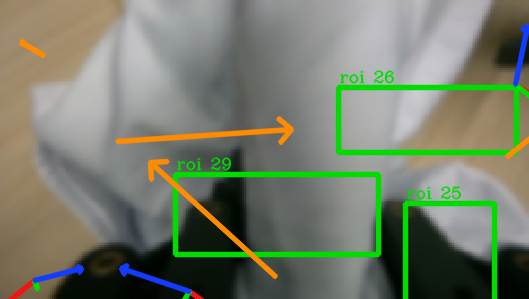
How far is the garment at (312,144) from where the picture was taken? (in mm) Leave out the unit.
61

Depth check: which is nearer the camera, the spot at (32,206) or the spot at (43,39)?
spot at (32,206)

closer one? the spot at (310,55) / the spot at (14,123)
spot at (310,55)

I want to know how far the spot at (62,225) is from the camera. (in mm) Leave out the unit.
159

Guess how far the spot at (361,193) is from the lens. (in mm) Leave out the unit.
59

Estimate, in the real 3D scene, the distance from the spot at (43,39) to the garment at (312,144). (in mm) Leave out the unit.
237

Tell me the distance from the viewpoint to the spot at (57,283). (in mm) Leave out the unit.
149

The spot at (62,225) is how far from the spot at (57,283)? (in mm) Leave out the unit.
32

